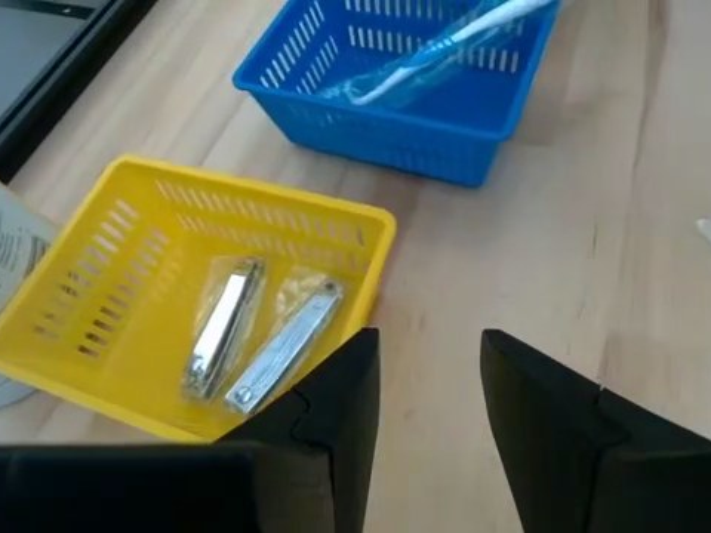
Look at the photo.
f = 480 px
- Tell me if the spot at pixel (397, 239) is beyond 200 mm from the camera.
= yes
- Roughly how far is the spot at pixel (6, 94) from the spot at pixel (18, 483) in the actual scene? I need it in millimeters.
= 2259
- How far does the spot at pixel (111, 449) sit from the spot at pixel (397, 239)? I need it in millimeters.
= 233
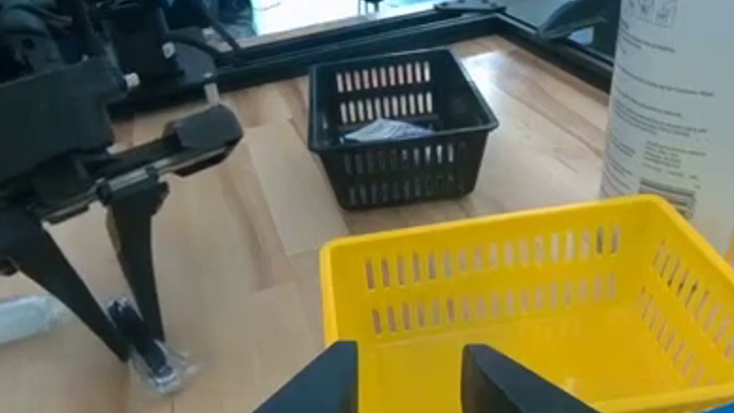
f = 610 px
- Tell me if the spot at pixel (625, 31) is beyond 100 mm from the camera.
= yes
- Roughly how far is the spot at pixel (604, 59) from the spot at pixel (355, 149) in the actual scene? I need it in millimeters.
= 282
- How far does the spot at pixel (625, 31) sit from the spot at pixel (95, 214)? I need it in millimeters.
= 359
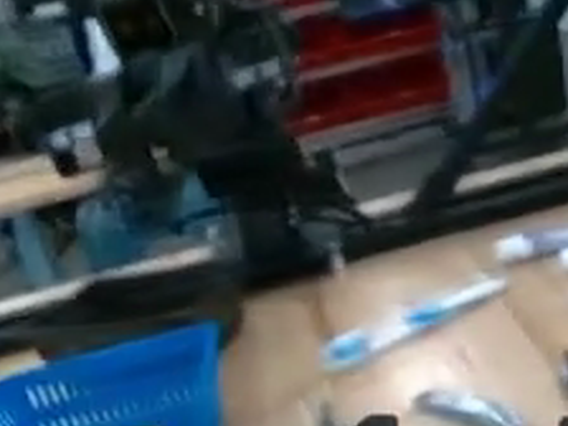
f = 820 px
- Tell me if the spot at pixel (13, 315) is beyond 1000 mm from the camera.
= no
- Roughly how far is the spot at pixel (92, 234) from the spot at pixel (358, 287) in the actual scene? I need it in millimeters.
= 1723
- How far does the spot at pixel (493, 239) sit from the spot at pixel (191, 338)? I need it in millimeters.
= 310
